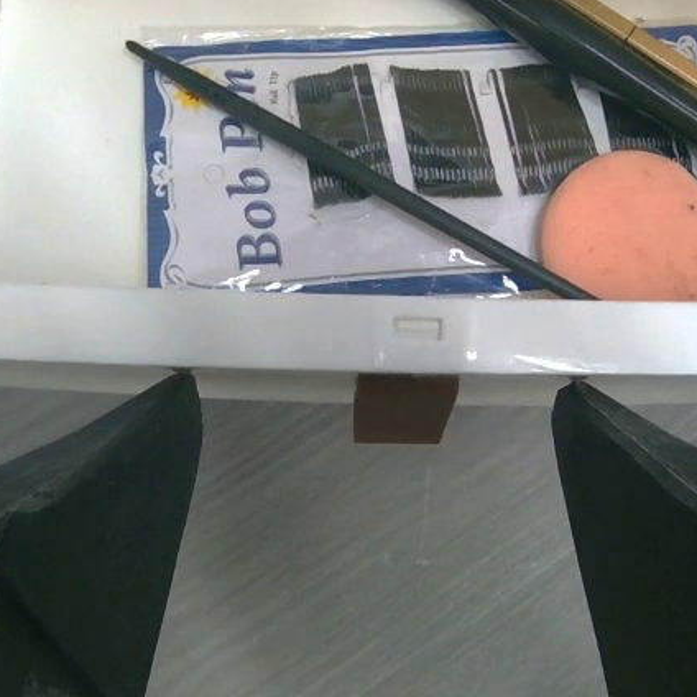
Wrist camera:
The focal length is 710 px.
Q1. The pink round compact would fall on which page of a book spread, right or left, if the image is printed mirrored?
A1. Left

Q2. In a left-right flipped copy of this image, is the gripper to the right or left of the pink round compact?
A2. Right

